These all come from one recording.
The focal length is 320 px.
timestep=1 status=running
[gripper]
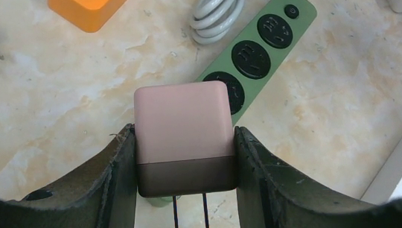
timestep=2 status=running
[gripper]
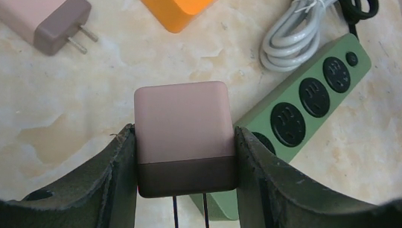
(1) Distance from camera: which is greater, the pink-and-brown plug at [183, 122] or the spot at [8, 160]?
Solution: spot at [8, 160]
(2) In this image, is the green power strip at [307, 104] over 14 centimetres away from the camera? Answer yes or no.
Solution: Yes
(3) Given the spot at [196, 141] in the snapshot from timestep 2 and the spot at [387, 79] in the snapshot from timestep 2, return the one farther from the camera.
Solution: spot at [387, 79] in the snapshot from timestep 2
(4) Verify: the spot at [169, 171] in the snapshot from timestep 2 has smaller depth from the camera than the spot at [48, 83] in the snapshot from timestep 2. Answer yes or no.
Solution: Yes
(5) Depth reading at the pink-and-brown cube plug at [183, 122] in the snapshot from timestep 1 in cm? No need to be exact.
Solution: 13
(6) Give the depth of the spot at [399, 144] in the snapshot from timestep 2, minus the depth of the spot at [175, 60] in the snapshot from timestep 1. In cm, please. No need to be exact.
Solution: 10
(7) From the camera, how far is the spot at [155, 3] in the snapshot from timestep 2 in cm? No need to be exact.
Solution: 25
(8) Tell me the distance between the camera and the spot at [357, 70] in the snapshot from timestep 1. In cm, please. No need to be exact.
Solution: 36
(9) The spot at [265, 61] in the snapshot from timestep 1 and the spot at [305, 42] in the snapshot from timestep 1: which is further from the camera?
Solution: spot at [305, 42] in the snapshot from timestep 1
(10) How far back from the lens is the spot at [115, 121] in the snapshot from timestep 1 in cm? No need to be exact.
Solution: 24
